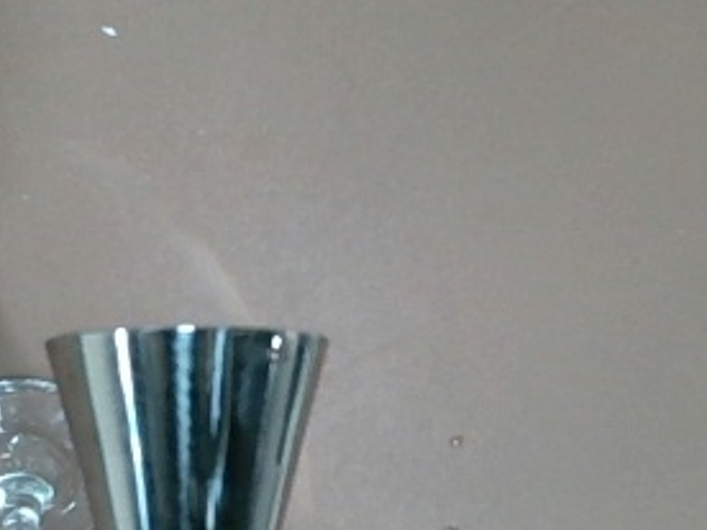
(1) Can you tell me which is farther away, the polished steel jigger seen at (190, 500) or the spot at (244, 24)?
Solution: spot at (244, 24)
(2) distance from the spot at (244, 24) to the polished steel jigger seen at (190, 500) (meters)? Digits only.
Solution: 0.213
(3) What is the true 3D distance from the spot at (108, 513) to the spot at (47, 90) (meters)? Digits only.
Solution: 0.199
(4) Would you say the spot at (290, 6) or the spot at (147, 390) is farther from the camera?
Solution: spot at (290, 6)
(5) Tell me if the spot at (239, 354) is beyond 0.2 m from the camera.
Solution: No.
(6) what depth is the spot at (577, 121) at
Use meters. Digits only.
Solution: 0.349
